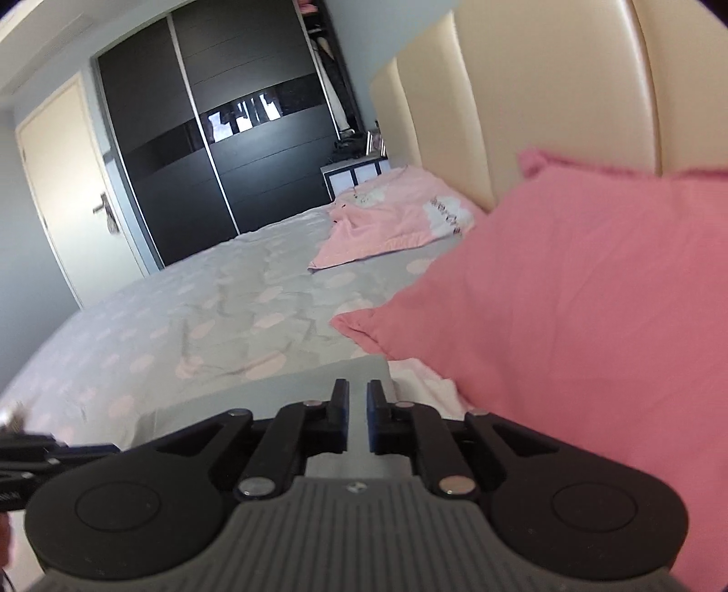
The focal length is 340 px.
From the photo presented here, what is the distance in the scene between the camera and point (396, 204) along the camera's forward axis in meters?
0.860

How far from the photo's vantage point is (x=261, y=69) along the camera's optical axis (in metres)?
1.853

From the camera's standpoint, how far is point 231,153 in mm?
2088

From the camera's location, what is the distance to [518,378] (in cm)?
23.8

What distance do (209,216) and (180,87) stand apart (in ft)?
3.378

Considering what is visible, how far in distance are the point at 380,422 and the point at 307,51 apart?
99.95 inches

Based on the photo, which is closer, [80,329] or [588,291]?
[588,291]

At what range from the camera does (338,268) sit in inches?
30.29

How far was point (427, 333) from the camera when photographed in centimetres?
37.7

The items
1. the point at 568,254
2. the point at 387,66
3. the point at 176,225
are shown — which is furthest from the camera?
the point at 176,225

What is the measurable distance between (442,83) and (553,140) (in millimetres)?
421

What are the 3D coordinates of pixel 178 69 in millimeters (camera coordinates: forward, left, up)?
(1718, 1289, 1691)

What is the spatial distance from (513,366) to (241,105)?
2.424 meters

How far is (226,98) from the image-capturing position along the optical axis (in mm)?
1905

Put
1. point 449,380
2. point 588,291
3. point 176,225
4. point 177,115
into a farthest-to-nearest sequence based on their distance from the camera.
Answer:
1. point 176,225
2. point 177,115
3. point 449,380
4. point 588,291

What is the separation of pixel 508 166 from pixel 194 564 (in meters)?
0.708

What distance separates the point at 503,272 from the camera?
29.5 centimetres

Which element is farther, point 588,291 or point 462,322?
point 462,322

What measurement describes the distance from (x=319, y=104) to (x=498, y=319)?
2.288m

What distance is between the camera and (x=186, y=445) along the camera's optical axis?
0.230 feet

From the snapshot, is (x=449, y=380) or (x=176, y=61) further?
(x=176, y=61)

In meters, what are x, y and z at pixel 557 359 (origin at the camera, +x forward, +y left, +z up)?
(0.203, -0.136, -0.036)

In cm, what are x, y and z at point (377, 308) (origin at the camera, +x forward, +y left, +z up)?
(53.4, -2.9, 0.0)
